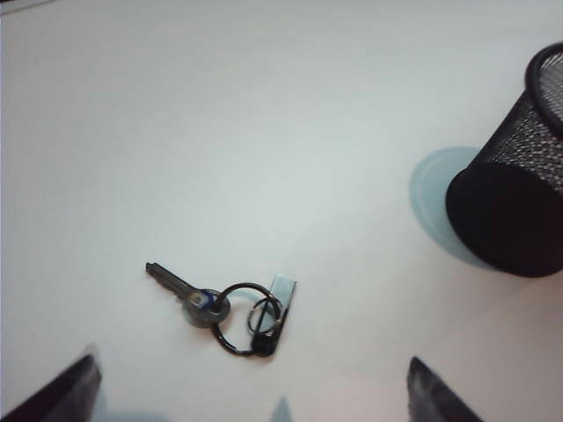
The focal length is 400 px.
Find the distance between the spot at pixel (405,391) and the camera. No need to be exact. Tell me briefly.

Somewhere near 8in.

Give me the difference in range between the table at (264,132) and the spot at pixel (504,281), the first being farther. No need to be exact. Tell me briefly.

About 2in further away.

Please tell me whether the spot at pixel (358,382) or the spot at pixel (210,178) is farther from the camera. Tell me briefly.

The spot at pixel (210,178) is deeper.

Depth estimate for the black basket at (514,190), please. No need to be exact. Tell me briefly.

I'd say 8in.

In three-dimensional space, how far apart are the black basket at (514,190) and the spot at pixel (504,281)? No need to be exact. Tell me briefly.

Estimated: 2in.

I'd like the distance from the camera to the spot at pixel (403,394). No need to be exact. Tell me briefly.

I'd say 8in.

